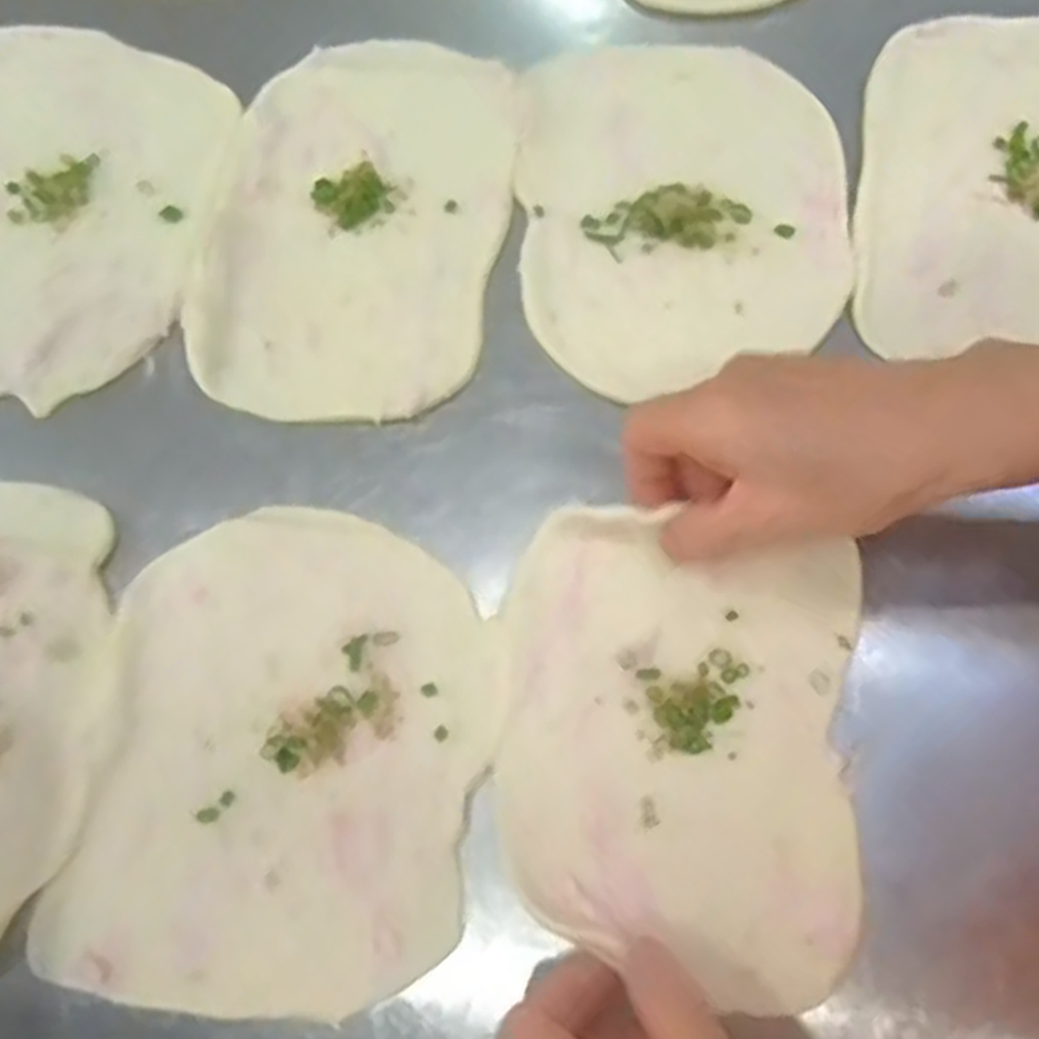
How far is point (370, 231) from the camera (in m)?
0.436
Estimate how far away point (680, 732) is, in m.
0.351
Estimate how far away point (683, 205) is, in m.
0.428
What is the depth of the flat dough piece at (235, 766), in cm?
36.2
